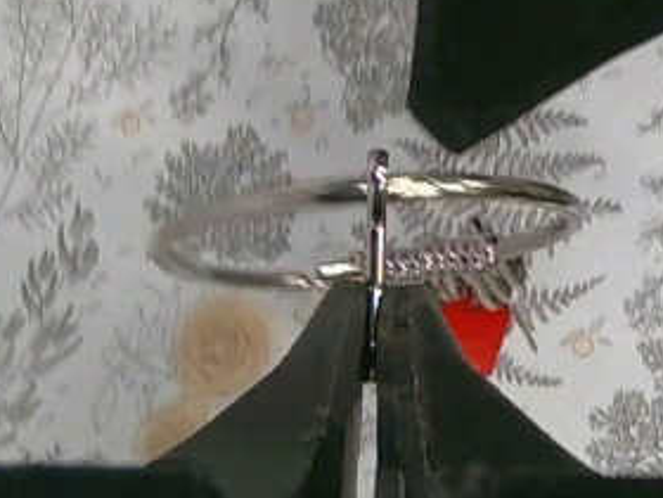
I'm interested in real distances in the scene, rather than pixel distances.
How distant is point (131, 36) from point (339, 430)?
13.18 inches

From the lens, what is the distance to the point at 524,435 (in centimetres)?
8.5

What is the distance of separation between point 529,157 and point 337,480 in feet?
1.004

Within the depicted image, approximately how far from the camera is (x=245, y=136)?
0.380 metres

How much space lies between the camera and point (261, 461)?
0.259ft

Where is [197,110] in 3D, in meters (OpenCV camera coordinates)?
(-0.055, -0.058, 0.385)

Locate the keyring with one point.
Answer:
(377, 228)

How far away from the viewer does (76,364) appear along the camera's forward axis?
1.230 feet

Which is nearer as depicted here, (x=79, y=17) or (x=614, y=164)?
(x=614, y=164)

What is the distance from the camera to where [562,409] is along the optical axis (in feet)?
1.144

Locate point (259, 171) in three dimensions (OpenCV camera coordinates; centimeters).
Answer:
(-2.9, -3.2, 37.7)

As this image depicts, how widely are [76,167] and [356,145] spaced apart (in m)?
0.116

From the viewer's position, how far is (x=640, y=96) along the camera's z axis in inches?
14.25

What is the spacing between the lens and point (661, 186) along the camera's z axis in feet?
1.167

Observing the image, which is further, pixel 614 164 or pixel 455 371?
pixel 614 164

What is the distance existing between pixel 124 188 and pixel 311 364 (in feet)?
0.961

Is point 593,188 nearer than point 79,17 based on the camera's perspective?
Yes

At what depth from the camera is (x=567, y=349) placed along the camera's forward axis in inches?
13.84
